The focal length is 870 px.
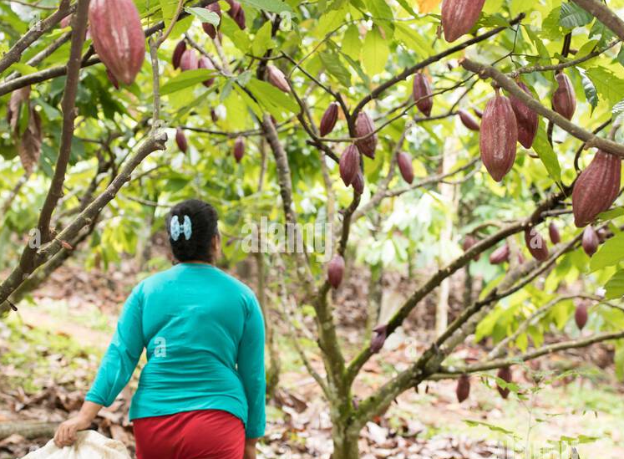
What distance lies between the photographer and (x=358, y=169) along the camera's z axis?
1919 mm

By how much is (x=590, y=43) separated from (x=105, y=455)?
1.43 meters

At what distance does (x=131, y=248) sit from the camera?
16.9ft

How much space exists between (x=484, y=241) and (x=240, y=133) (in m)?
0.80

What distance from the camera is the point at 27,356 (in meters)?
5.17

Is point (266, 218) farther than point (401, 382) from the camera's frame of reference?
Yes

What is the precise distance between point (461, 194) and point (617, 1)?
361 centimetres

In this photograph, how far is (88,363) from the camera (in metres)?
5.31

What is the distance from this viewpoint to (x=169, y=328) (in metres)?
2.23

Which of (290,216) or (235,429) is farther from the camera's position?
(290,216)

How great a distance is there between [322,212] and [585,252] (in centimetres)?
140

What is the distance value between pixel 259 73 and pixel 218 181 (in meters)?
2.27

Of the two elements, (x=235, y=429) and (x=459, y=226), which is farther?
(x=459, y=226)

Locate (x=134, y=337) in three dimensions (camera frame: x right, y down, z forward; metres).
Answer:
(-0.47, 0.29, 2.29)

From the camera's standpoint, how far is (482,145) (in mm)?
1074

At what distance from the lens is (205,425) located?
7.05ft

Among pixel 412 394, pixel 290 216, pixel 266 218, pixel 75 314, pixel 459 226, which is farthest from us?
pixel 459 226

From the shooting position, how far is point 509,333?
10.8 feet

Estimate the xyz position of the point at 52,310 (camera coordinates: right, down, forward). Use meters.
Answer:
(-2.08, 0.65, 6.89)

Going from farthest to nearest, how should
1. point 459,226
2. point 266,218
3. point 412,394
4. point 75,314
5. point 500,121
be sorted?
point 459,226 → point 75,314 → point 412,394 → point 266,218 → point 500,121

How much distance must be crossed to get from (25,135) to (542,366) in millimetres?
5912

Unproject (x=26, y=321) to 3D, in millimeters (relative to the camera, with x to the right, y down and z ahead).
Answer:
(-2056, 661, 6188)

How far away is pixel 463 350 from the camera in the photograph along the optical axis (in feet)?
24.0
